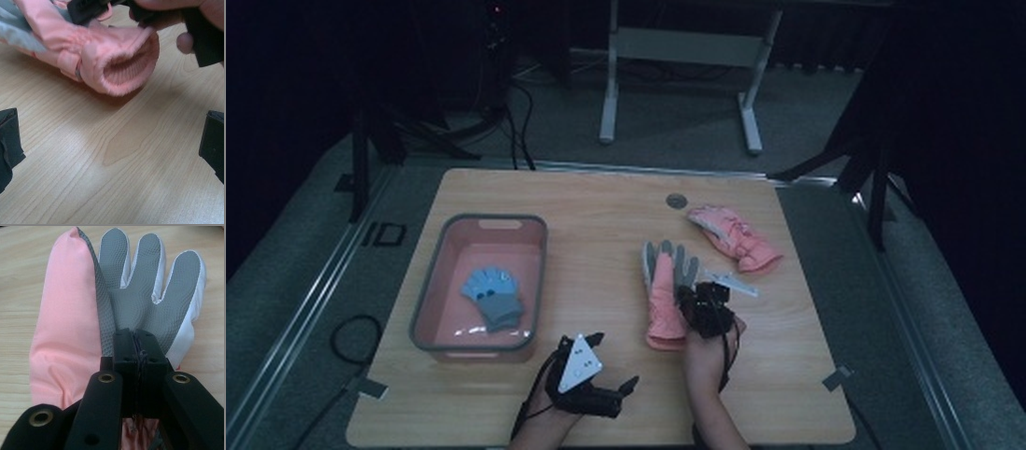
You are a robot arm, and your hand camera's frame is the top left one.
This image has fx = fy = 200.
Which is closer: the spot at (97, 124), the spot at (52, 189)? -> the spot at (52, 189)
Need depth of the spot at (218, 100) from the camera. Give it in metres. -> 0.223m
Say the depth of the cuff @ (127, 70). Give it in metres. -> 0.186m
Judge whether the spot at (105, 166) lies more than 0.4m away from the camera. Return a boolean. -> false
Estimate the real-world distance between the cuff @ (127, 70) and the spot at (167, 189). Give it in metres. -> 0.104m
